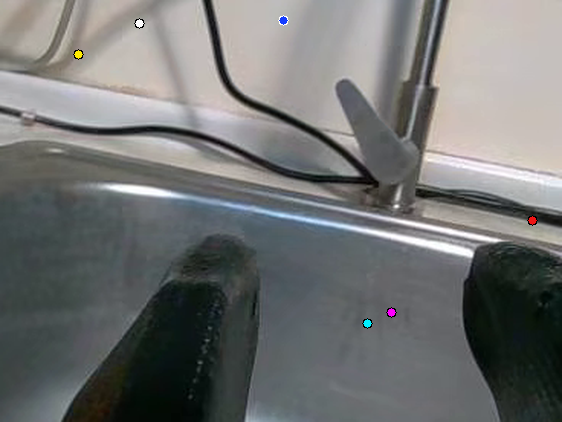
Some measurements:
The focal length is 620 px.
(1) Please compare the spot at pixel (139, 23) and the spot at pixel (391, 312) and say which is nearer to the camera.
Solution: The spot at pixel (391, 312).
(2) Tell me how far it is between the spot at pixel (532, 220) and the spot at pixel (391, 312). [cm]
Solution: Approximately 14.4cm.
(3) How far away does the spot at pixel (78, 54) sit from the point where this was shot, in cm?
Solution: Approximately 51.6cm.
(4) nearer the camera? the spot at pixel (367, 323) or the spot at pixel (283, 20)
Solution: The spot at pixel (367, 323).
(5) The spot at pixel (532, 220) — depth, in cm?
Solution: Approximately 45.7cm.
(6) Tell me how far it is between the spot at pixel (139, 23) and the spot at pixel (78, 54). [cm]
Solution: Approximately 6.0cm.
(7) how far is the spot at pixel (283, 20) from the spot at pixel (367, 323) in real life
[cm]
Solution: Approximately 24.2cm.
